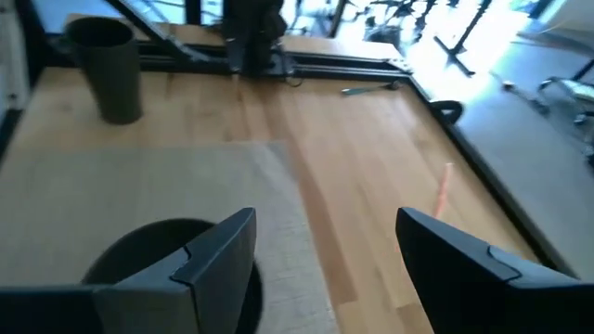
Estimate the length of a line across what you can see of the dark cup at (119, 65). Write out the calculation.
Actual size ≈ 6.9 cm
Edge pixels: (86, 77), (138, 59)
Size in pixels = √((138 − 86)² + (77 − 59)²) = 55 px
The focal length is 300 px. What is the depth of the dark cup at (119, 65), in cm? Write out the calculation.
Distance from the camera = focal length × actual size / size in pixels = 300 × 6.9 / 55 = 37.6 cm
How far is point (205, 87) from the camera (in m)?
0.560
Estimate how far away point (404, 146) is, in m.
0.582
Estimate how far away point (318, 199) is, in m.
0.450
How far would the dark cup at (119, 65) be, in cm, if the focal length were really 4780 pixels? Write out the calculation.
Distance from the camera = focal length × actual size / size in pixels = 4780 × 6.9 / 55 = 599.7 cm
